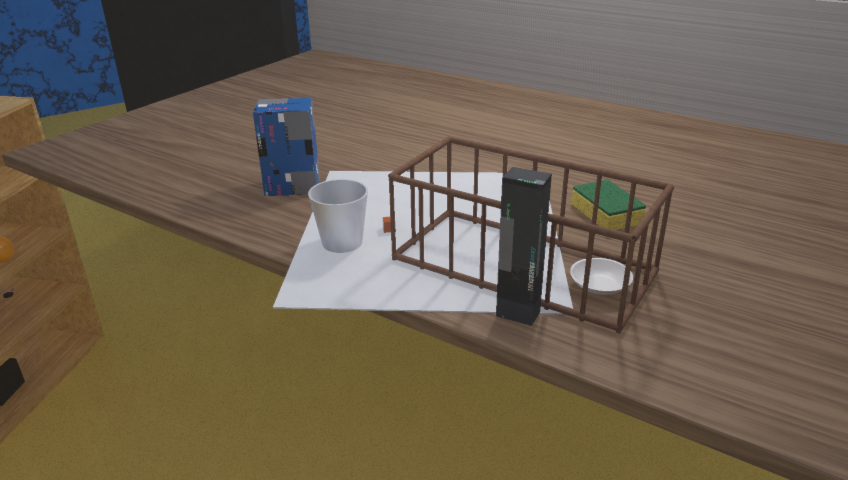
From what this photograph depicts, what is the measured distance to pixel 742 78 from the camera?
1.492 m

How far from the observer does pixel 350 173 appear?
52.63 inches

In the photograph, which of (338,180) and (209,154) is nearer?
(338,180)

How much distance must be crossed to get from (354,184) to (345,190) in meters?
0.020

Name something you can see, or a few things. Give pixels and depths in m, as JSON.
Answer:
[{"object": "sponge", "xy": [608, 204], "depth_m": 1.138}]

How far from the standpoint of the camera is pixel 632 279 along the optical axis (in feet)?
3.180

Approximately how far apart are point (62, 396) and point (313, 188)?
120.0 centimetres

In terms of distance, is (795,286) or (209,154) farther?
(209,154)

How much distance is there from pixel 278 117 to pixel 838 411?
90.6 centimetres

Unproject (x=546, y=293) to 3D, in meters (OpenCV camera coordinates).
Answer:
(0.162, 0.071, 0.933)

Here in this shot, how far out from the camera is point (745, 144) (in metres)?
1.440

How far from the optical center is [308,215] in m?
1.195

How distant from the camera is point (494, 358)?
89.5cm

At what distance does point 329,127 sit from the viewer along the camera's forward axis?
1.557 meters

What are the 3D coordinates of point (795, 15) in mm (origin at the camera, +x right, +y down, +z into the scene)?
(732, -442, 1388)

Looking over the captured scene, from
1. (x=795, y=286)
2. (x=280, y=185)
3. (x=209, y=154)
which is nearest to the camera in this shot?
(x=795, y=286)

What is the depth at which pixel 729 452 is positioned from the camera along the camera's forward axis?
75.5cm

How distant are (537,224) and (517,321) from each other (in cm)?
14.9
